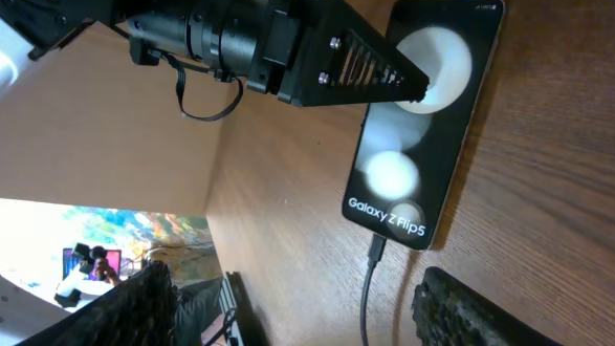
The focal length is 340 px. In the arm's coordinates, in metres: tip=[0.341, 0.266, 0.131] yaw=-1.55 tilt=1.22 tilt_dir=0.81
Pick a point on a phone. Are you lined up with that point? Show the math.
Phone: at (442, 26)
Where the gripper would land, going straight down: (569, 274)
Gap right in the image ≈ -0.040 m
Gap up in the image ≈ 0.158 m
Image right, in the arm's axes = (cos(yaw), sin(yaw)) = (cos(-1.55), sin(-1.55)) = (0.021, -1.000)
Image up, in the arm's axes = (-sin(yaw), cos(yaw)) = (1.000, 0.021)
Move = gap right · image right + gap up · image up = -0.040 · (0.021, -1.000) + 0.158 · (1.000, 0.021) = (0.157, 0.043) m
New position = tip + move = (0.341, 0.266) + (0.157, 0.043) = (0.498, 0.309) m
Distance to move = √(0.157² + 0.043²) = 0.163 m
Lined up (within 0.02 m)? 0.163 ≥ 0.02, so no
